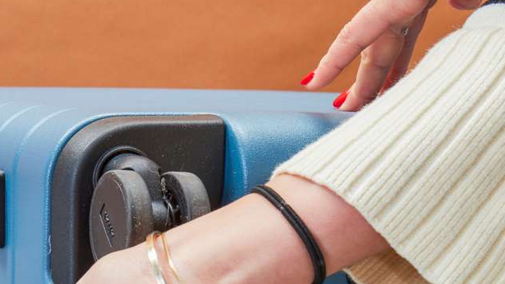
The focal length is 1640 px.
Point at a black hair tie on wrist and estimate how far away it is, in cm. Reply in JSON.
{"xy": [299, 231], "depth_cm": 79.8}
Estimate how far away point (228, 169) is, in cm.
89.8
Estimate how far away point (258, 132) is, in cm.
89.4
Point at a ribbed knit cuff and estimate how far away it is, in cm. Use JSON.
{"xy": [483, 169], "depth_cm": 81.3}
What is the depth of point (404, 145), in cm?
80.2
